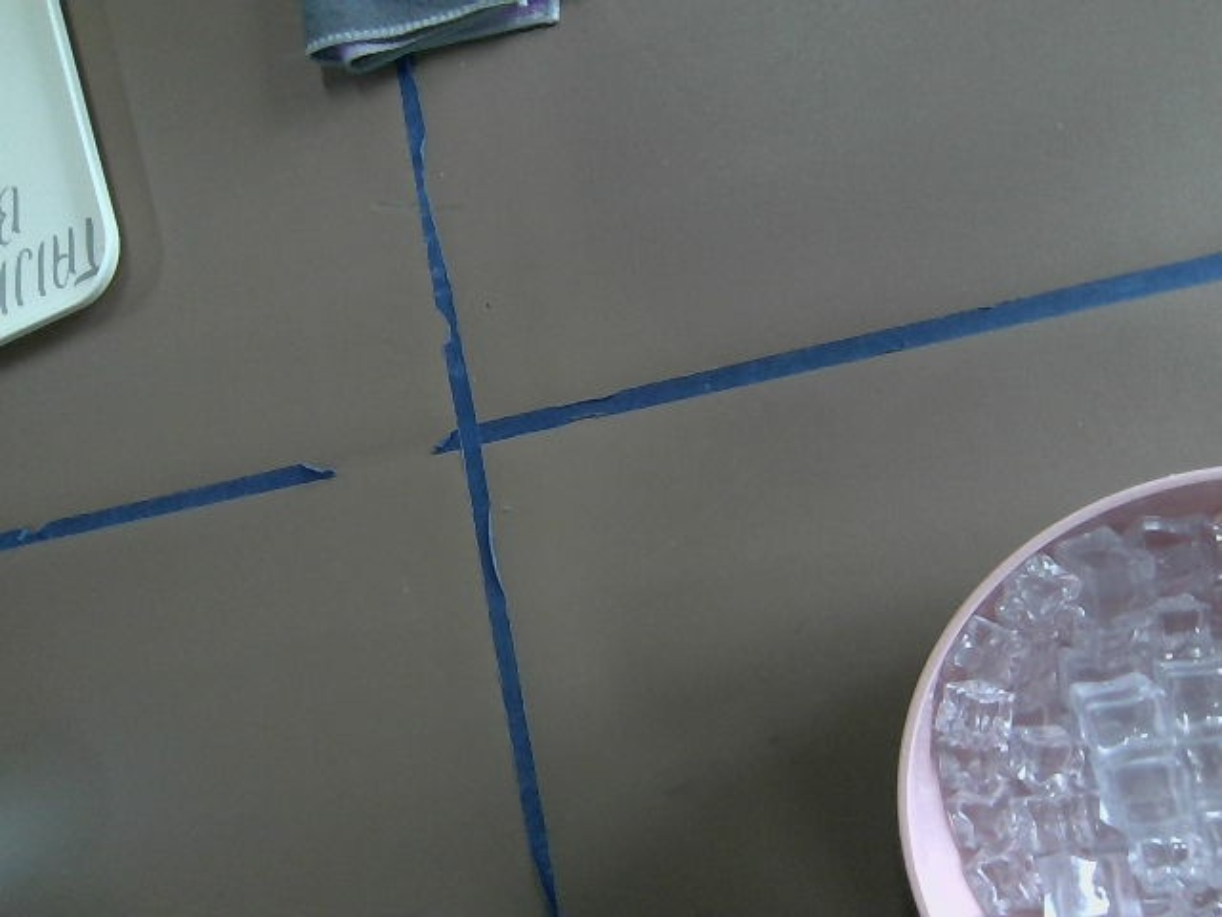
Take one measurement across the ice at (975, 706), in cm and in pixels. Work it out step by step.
Physical span ≈ 2.4 cm
Endpoints: (970, 745), (979, 681)
Span in the image = √((979 - 970)² + (745 - 681)²) = 65 px
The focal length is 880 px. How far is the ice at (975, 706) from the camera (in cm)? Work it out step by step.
Distance = focal length × physical span / span in the image = 880 × 2.4 / 65 = 32.5 cm
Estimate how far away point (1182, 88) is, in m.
0.336
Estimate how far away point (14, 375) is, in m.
0.490
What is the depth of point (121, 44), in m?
0.472
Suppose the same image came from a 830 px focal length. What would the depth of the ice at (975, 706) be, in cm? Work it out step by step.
Distance = focal length × physical span / span in the image = 830 × 2.4 / 65 = 30.6 cm
